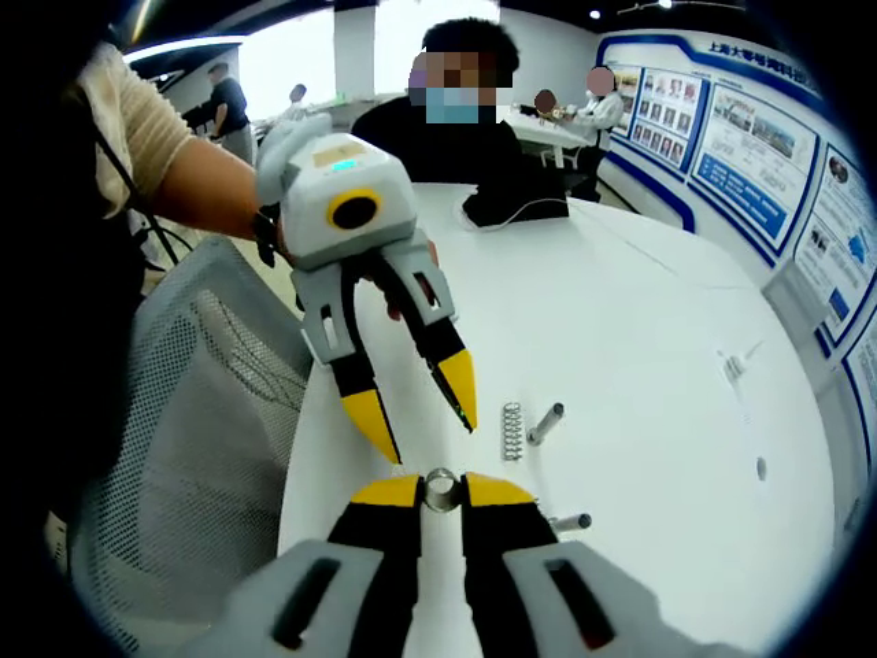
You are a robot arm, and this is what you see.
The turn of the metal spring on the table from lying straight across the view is 85 deg.
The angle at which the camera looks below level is 49 deg.
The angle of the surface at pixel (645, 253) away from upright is 90 deg.
